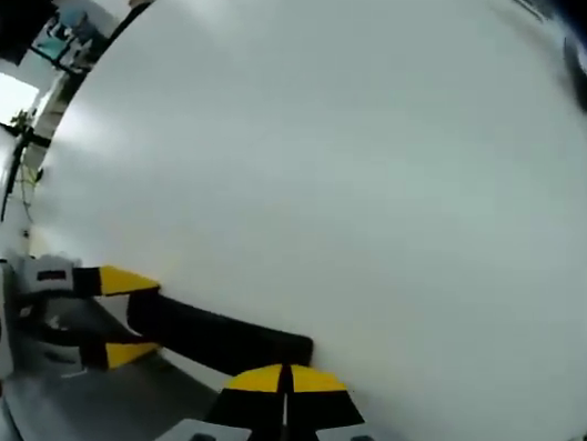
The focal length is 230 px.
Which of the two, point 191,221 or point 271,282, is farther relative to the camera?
point 191,221

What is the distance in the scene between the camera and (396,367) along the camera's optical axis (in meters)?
0.113

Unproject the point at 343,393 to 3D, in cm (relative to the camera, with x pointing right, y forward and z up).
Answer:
(2.0, 6.9, -6.4)

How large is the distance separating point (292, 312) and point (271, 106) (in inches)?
6.09

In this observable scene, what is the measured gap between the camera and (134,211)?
18.6cm

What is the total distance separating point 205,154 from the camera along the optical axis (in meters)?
0.178

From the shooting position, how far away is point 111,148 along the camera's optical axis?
0.227m

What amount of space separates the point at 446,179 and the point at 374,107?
72 millimetres

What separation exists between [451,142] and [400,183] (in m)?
0.057

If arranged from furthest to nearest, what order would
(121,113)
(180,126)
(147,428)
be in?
(121,113) > (180,126) > (147,428)

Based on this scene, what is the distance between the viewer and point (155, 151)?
19.7 centimetres

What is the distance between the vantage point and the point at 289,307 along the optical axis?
0.136 meters

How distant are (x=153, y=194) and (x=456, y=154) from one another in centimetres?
24.5

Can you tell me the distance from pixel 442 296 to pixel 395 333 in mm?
37

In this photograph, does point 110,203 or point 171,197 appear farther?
point 110,203

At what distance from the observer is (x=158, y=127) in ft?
0.674

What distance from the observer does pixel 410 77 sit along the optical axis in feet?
0.501

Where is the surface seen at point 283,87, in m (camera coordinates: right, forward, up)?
(-0.007, 0.176, 0.113)

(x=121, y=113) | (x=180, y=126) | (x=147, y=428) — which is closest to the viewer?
(x=147, y=428)

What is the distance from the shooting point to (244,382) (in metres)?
0.074

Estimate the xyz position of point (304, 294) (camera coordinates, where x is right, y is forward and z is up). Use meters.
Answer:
(0.007, 0.136, -0.045)

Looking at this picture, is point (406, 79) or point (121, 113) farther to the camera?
point (121, 113)

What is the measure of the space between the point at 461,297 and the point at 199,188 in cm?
20.0
